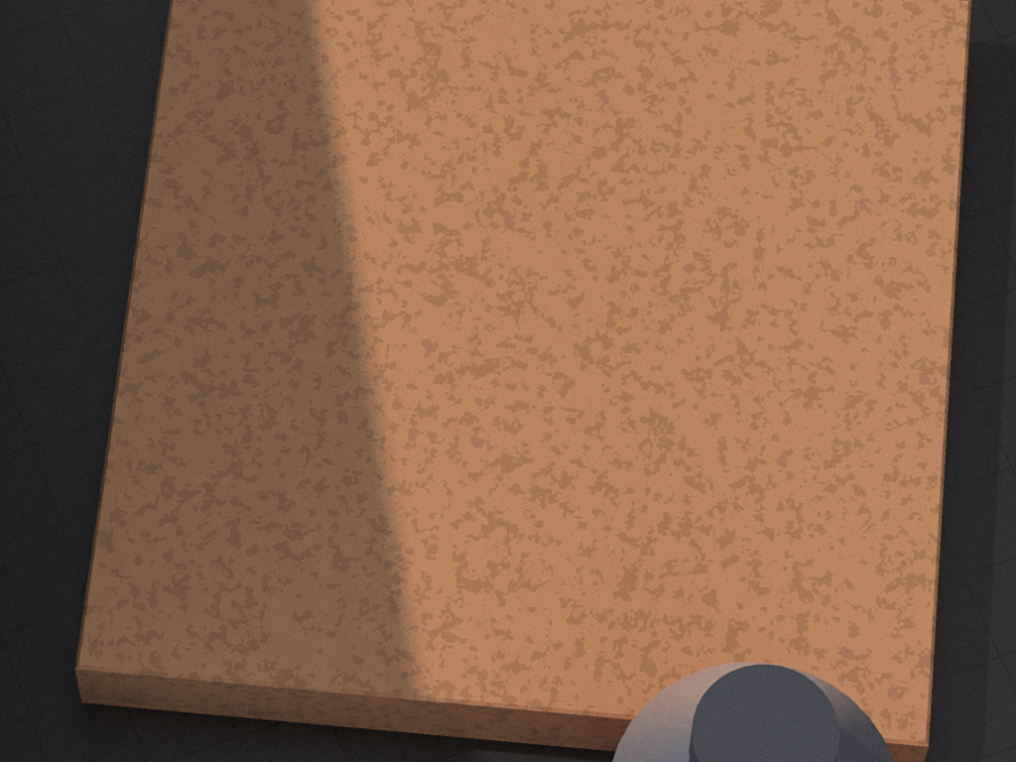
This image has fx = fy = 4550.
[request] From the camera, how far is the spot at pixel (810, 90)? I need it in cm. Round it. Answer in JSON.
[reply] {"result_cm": 110}
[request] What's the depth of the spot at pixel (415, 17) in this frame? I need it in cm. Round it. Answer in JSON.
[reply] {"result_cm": 111}
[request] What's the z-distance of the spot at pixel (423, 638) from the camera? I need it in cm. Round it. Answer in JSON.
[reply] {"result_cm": 104}
